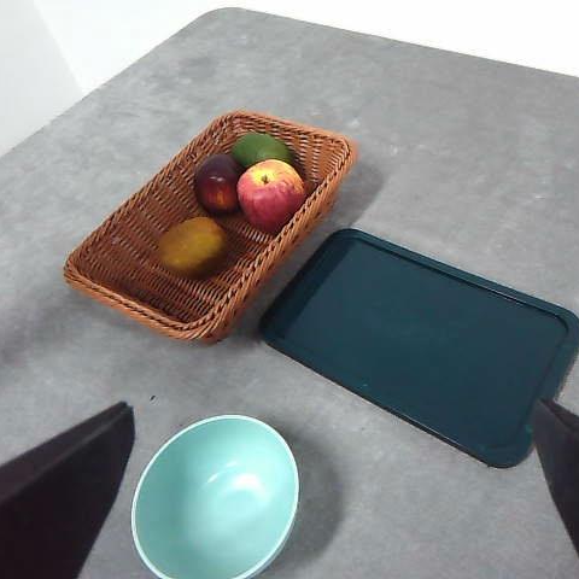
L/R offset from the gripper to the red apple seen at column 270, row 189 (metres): 0.063 to the left
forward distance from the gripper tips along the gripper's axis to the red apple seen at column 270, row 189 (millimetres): 443
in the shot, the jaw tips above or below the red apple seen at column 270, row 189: below
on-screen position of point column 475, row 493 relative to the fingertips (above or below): below
